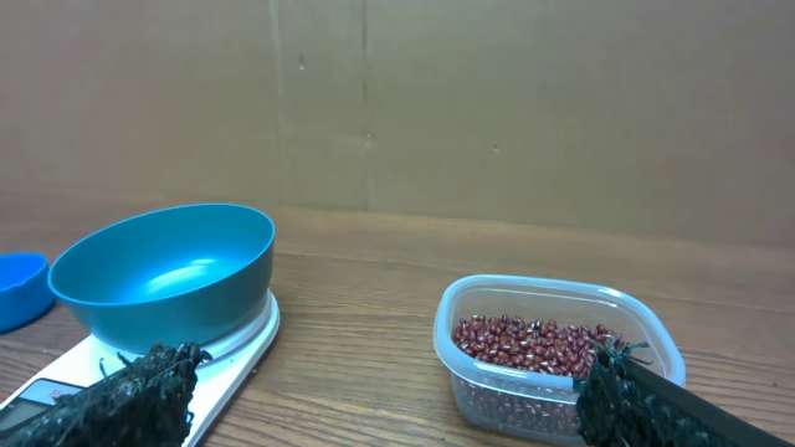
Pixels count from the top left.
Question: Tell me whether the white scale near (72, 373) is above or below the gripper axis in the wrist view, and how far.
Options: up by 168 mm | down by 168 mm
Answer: down by 168 mm

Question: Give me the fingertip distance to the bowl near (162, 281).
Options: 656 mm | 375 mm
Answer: 375 mm

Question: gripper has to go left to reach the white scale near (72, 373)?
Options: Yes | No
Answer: Yes

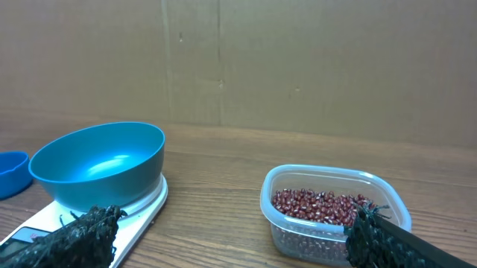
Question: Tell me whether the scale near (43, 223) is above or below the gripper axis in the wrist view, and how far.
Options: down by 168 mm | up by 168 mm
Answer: down by 168 mm

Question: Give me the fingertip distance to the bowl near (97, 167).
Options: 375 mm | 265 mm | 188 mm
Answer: 375 mm

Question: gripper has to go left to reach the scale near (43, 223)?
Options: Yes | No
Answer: Yes

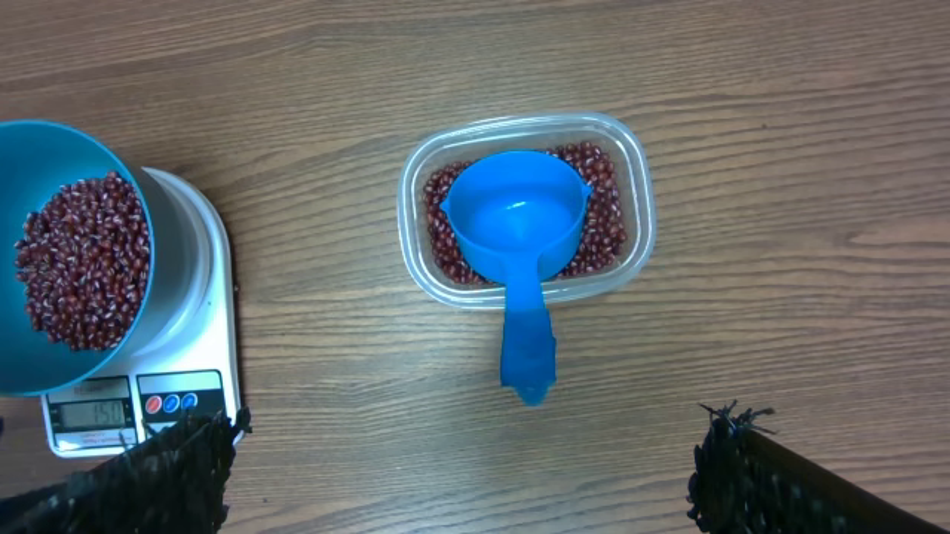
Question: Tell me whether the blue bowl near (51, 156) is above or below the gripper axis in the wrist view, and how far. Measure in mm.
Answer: Up by 3 mm

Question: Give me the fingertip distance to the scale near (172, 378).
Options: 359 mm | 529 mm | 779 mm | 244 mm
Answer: 359 mm

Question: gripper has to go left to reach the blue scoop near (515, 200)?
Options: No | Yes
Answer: No

